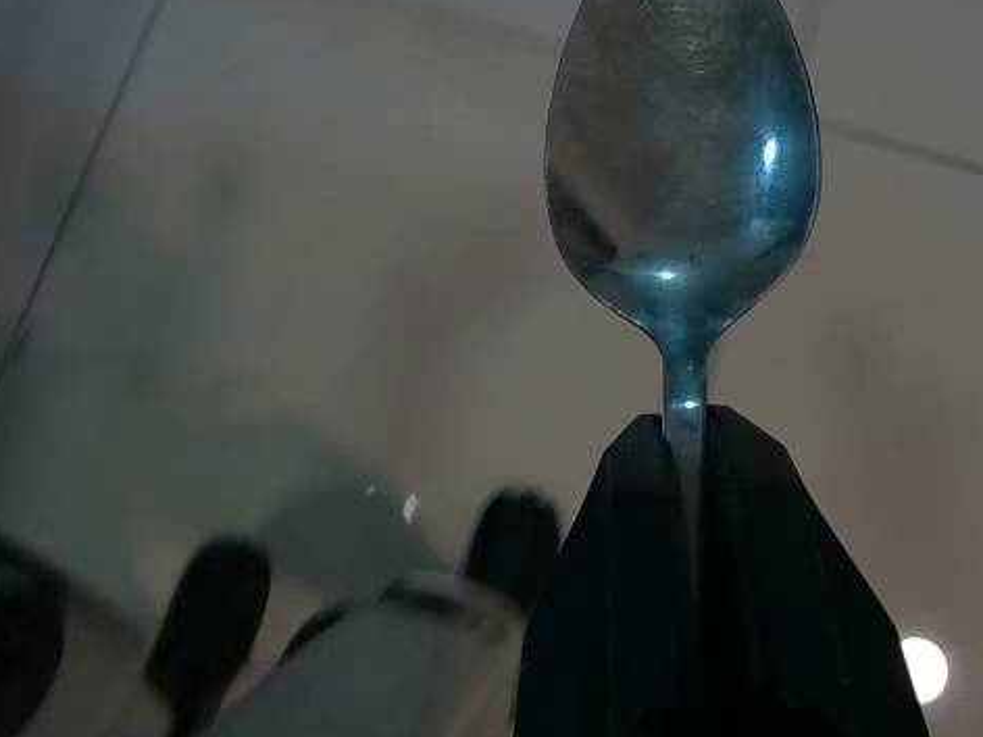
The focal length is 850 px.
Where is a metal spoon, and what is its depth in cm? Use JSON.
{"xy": [686, 155], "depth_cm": 11.9}
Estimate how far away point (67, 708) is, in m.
0.373
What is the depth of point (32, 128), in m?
0.851
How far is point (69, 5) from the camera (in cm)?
86.3
